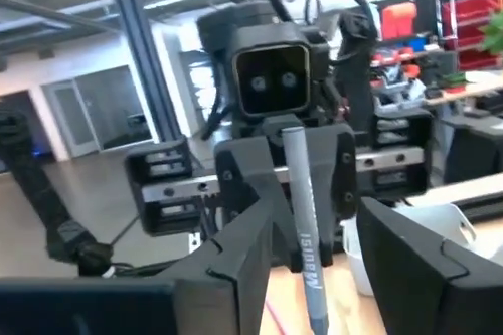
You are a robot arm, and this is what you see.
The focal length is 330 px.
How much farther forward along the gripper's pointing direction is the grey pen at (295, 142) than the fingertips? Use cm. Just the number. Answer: 1.4
